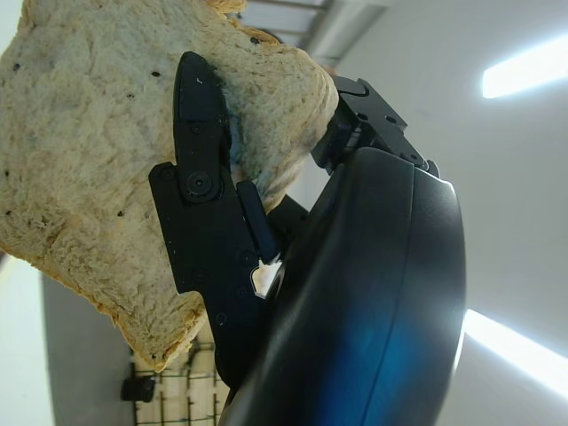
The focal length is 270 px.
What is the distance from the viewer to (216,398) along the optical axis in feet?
10.408

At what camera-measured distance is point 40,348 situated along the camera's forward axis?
48.3cm

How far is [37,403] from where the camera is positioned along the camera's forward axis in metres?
0.458

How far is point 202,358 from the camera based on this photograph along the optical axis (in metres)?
3.312

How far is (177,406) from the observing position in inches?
126.31

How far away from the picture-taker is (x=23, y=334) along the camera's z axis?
0.438 meters

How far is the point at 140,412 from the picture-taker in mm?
3237

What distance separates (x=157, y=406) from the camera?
3220 millimetres
